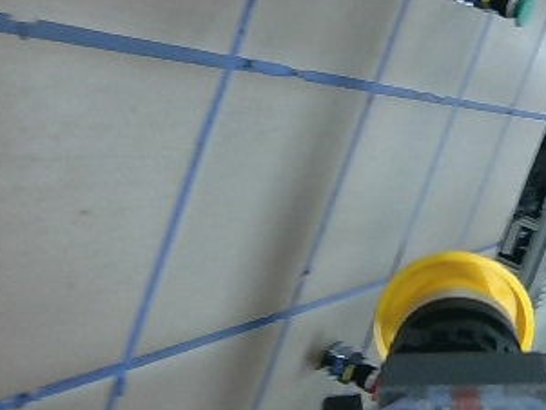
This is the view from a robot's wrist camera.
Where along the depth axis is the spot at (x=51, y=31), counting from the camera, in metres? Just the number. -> 0.466
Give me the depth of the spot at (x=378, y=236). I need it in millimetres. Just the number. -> 973
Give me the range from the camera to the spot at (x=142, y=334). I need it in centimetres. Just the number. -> 65.8
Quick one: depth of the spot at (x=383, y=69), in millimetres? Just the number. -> 805
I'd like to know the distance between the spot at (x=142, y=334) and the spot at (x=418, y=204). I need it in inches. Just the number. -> 19.0
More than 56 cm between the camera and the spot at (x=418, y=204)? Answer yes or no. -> Yes
